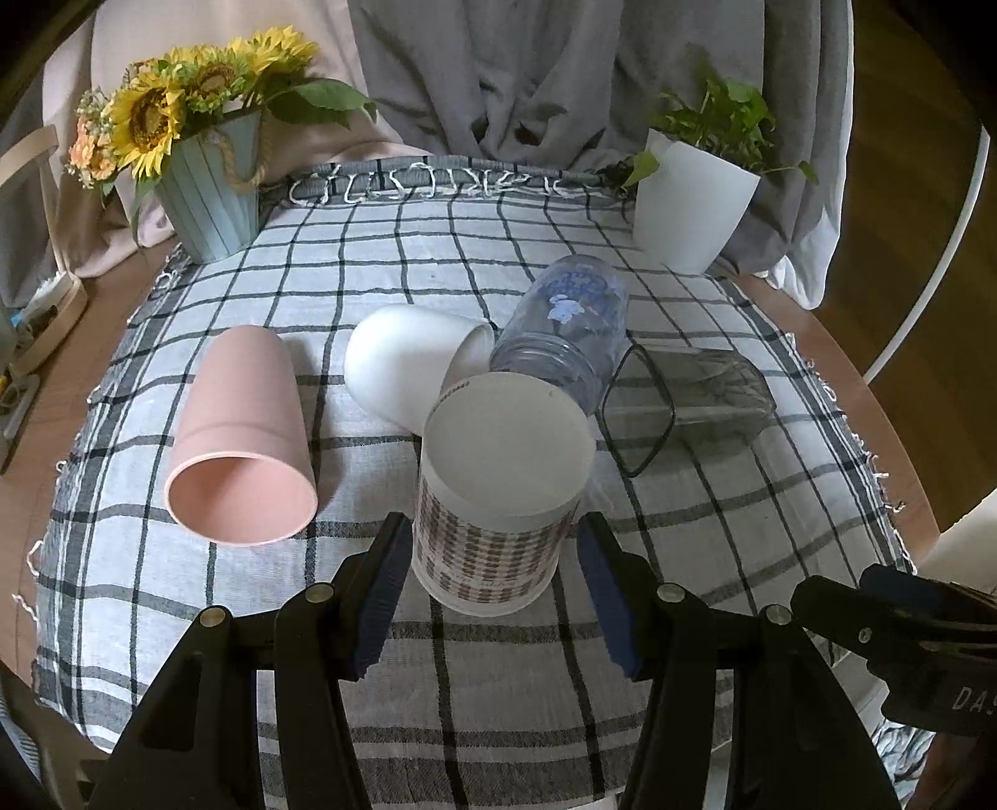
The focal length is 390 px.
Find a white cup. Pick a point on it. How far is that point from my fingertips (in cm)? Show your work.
Where the fingertips would meet: at (493, 522), depth ≈ 13.1 cm
White cup: at (405, 365), depth ≈ 17.0 cm
Forward = object depth - fingertip depth = 17.0 - 13.1 = 3.9 cm
Right of the fingertips ≈ -4.0 cm
Down from the fingertips ≈ -6.1 cm
Total distance = √(forward² + right² + down²) = √(3.9² + (-4.0)² + (-6.1)²) = 8.3 cm
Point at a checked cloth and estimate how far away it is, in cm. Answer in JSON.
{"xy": [717, 511], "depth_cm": 20.2}
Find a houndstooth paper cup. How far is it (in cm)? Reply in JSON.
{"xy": [493, 536], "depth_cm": 10.1}
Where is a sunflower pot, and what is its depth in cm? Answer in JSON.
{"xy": [209, 200], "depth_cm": 26.0}
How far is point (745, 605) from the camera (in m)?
0.17
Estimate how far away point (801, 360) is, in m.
0.31
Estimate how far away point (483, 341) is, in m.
0.19
